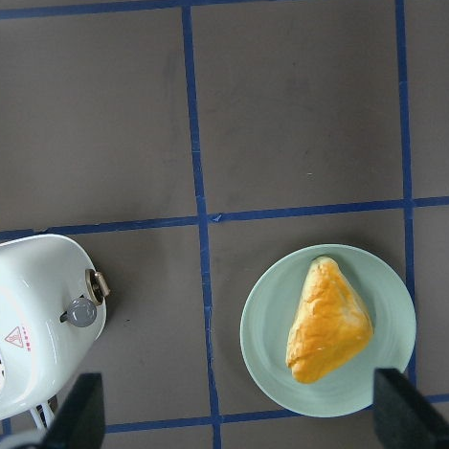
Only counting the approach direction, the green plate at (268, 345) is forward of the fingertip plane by 35 centimetres.
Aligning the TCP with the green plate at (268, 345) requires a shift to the right.
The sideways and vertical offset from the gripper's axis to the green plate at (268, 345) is 6 centimetres to the right and 12 centimetres down.
